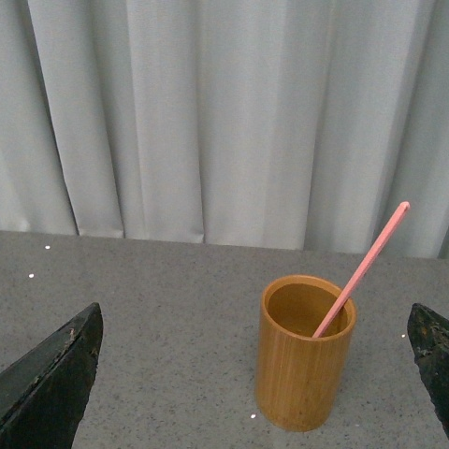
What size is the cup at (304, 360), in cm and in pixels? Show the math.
Actual span ≈ 14.8 cm
Edges: (299, 430), (311, 276)
Apparent span = √((311 − 299)² + (430 − 276)²) = 154 px
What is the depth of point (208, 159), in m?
0.59
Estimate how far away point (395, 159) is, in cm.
55.5
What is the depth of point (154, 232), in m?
0.64
